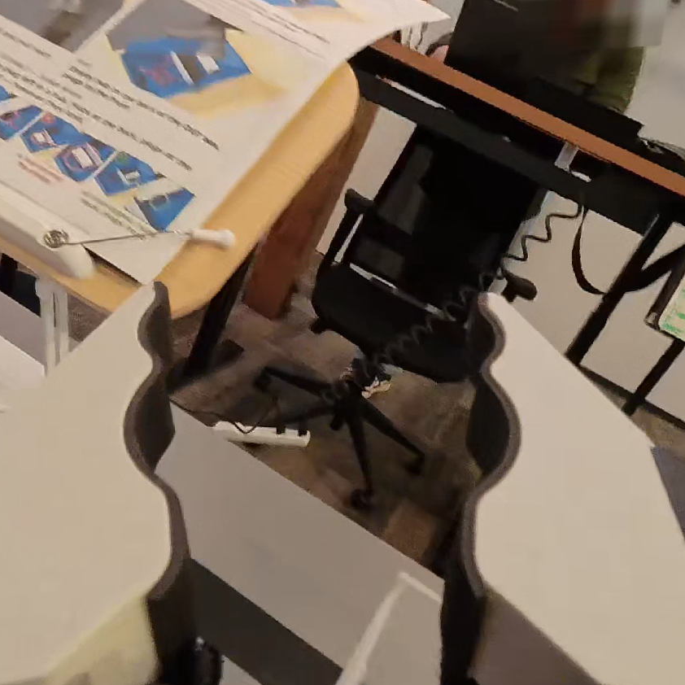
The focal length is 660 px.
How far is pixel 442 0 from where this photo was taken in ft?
12.165

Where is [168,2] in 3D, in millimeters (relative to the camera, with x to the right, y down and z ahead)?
(-119, -229, 445)

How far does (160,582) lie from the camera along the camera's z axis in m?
0.070

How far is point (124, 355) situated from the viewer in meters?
0.106

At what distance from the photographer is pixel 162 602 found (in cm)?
6.9

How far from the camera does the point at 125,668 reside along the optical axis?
0.218 feet

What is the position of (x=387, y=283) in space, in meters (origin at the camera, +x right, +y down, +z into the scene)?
(0.146, -0.193, 2.241)

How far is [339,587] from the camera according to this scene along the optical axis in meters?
0.468

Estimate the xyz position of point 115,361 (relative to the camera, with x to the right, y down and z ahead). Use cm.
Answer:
(-3.7, 0.3, 10.5)

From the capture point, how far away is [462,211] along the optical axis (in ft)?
6.910

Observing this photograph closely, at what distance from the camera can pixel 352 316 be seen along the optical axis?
1871 millimetres

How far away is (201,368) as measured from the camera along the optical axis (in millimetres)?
2259
